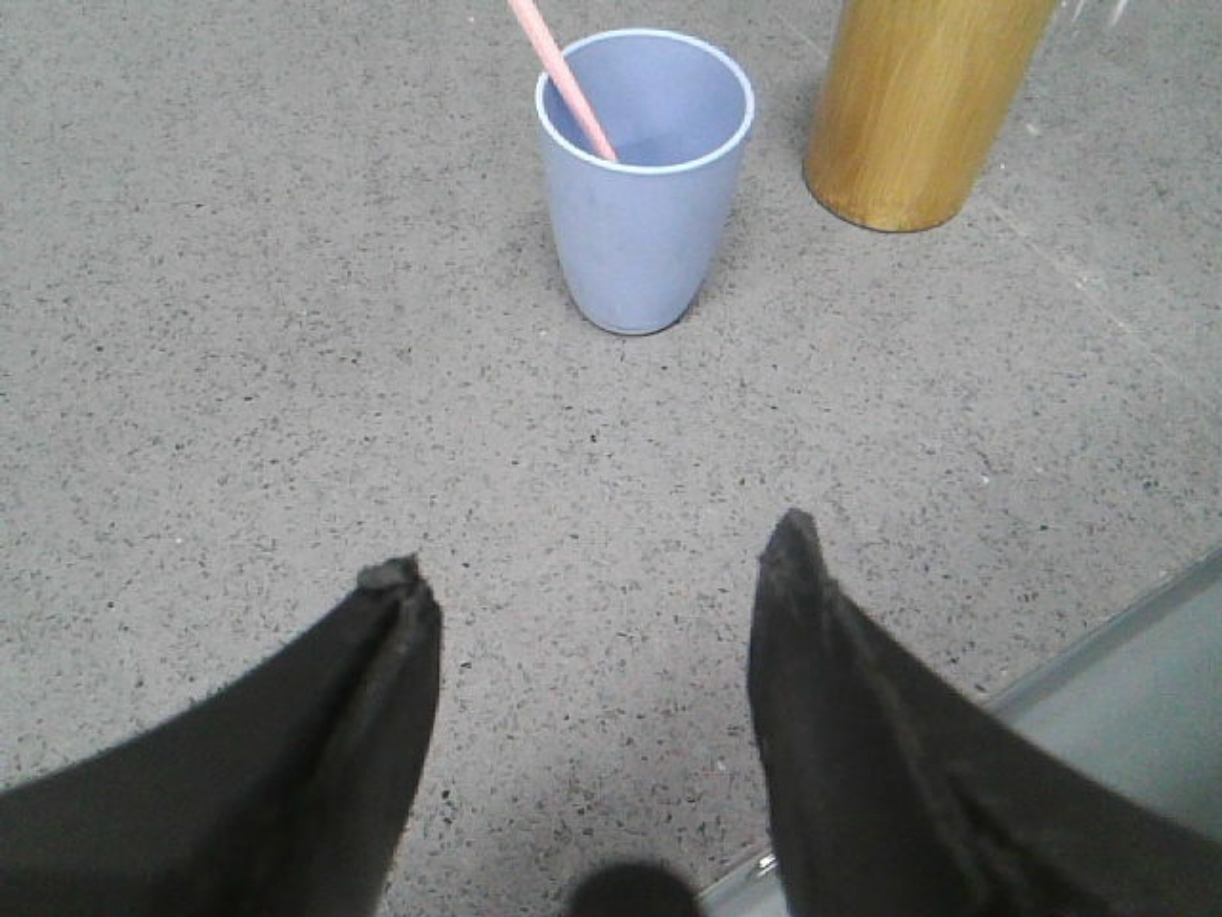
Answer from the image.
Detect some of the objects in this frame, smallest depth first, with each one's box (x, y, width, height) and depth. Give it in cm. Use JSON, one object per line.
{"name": "pink straw", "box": [508, 0, 111, 162], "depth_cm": 33.4}
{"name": "light blue cup", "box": [537, 29, 217, 305], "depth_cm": 34.3}
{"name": "gold cylinder", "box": [804, 0, 250, 231], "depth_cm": 38.9}

